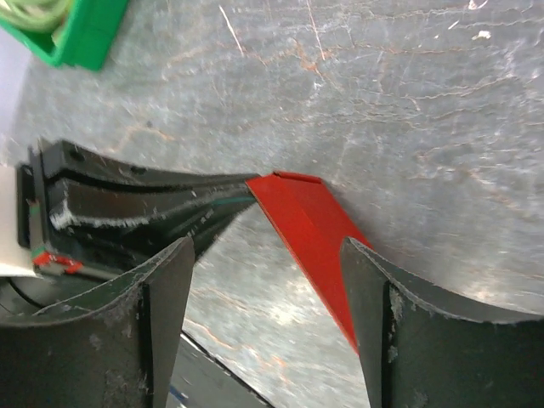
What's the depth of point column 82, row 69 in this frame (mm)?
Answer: I'd say 461mm.
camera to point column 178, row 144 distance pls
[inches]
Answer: Maybe 14.6in.
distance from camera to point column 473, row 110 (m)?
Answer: Estimated at 0.242m.
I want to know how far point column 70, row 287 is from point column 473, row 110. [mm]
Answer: About 281mm, straight-line.
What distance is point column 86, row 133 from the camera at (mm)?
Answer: About 448mm from the camera.
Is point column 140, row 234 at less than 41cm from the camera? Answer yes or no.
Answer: Yes
